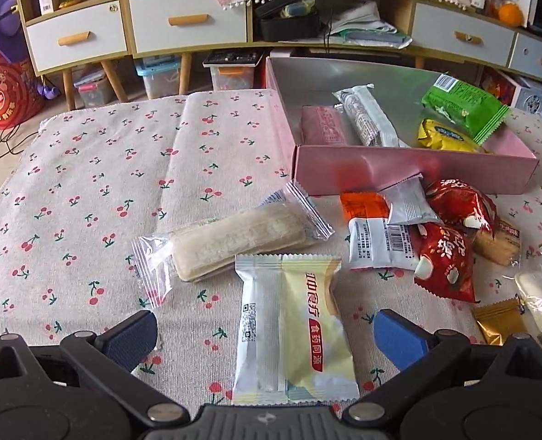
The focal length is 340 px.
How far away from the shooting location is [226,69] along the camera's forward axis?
1.040 meters

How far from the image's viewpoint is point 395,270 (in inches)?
8.17

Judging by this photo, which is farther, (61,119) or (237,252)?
(61,119)

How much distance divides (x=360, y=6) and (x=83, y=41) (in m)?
0.912

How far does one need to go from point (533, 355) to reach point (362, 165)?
18.7 cm

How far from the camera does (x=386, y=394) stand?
0.064 meters

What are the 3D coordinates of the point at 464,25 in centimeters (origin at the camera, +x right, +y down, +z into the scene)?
(67.6, -68.6, 90.9)

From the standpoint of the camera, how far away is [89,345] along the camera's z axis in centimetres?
8.1

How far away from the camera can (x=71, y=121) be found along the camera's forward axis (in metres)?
0.354

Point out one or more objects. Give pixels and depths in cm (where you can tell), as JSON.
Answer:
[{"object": "white-and-yellow packet", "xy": [291, 330], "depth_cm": 16.9}, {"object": "green pack", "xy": [463, 105], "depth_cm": 30.3}, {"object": "clear-wrapped rice cracker", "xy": [232, 238]}, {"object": "pink box", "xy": [410, 173], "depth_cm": 24.8}]

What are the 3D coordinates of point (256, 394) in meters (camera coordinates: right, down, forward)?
(-0.007, 0.086, 0.153)

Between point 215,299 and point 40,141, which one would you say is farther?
point 40,141

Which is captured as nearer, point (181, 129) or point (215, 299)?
point (215, 299)

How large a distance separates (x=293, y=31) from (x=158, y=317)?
3.255 ft

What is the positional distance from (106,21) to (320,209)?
3.328ft

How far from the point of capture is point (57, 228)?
9.19 inches

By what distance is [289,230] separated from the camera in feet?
0.702

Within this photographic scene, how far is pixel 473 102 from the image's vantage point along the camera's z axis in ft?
0.966
